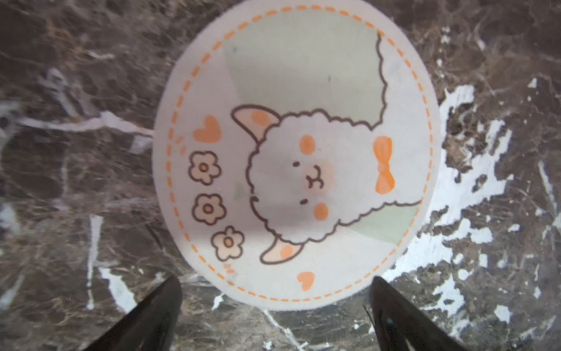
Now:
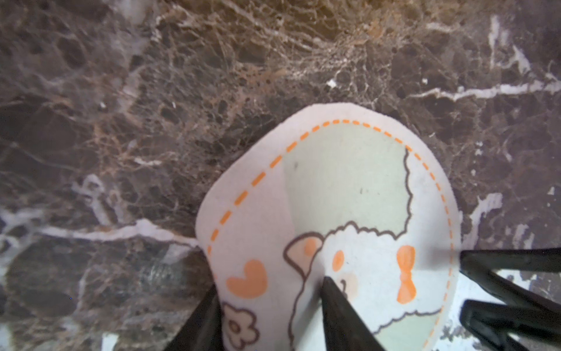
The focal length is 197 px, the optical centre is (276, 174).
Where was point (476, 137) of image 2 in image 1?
[442, 22]
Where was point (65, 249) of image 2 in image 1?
[44, 139]
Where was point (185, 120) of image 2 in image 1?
[130, 11]
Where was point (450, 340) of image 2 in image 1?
[419, 236]
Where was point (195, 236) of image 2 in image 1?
[155, 128]
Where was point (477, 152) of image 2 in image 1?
[443, 39]
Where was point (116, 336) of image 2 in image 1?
[101, 217]
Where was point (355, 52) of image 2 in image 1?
out of view
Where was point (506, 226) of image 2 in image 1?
[478, 122]
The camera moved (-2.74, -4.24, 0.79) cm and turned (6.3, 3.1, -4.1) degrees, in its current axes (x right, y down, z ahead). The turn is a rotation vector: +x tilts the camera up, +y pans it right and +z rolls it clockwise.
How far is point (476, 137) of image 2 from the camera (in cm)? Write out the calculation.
Match in image 1: (442, 22)
Lens distortion: small, but non-square pixels can throw off triangulation
Depth: about 12.2 cm
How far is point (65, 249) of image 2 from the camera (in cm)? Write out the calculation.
Match in image 1: (44, 139)
Lens distortion: small
Corrected for the turn = (44, 139) rotated by (-6.3, -3.1, 4.1) degrees = (24, 142)
Disparity in y = 142 - 249 = -107 px
Pixels from centre = 142 - 174 = -32 px
Depth = (focal length * move down - pixels from centre * move ahead) / disparity = (197 * (-4.24) - (-32) * 0.79) / (-107) = (-835.28 - (-25.28)) / (-107) = -810 / (-107) = 7.6 cm
